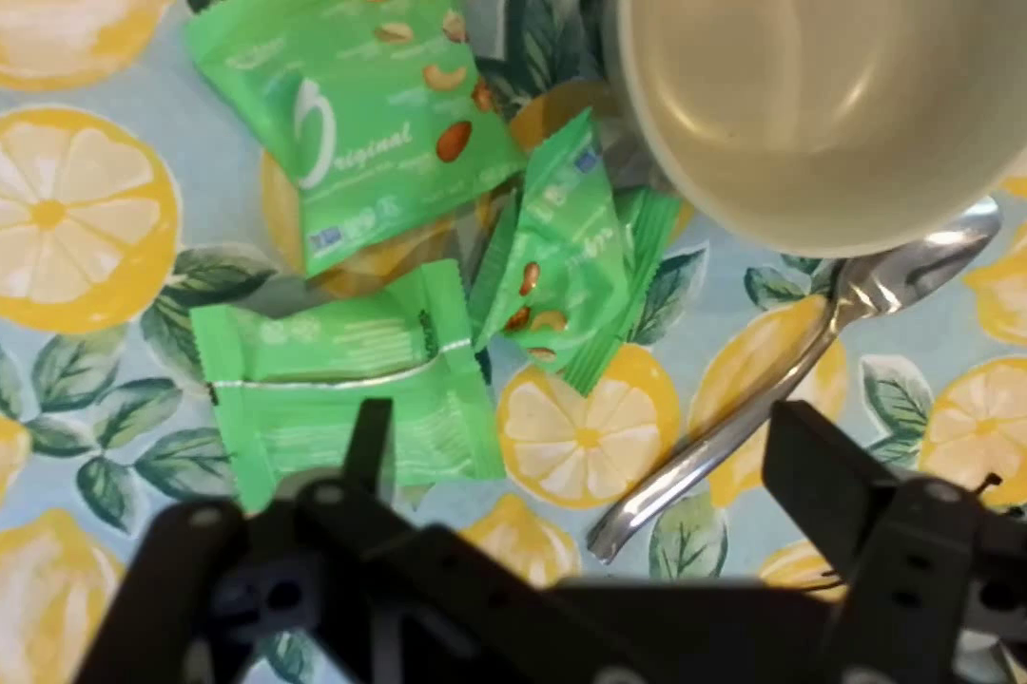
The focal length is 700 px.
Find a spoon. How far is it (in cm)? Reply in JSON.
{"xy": [883, 281], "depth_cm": 27.2}
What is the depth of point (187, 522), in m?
0.105
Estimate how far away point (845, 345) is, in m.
0.292
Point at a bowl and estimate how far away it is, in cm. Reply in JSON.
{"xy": [837, 115], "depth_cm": 26.0}
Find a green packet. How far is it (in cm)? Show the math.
Position in the image: (351, 84)
Endpoints: (261, 142), (467, 46)
Size in pixels = √((467 − 261)² + (142 − 46)²) = 227 px
Physical size ≈ 7.3 cm
Depth = focal length × physical size ÷ size in pixels = 700 × 7.3 ÷ 227 = 22.5 cm
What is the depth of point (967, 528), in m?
0.106
